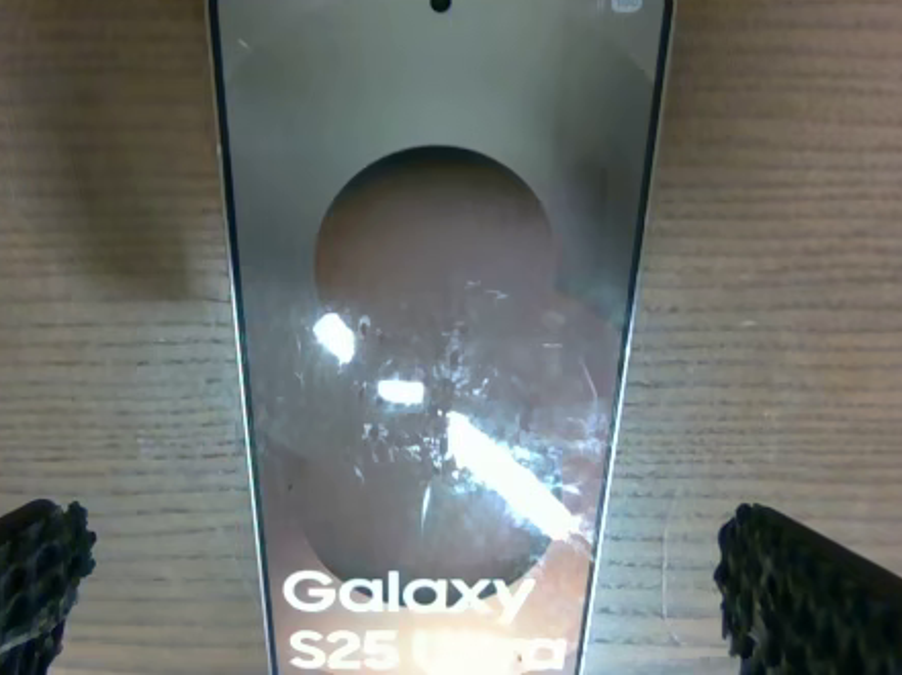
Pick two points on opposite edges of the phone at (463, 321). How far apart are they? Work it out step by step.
Physical size ~ 7.7 cm
Edge pixels: (236, 321), (630, 321)
Size in pixels = 630 - 236 = 394 px
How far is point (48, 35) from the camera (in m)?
0.115
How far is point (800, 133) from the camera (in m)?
0.125
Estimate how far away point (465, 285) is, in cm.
12.7
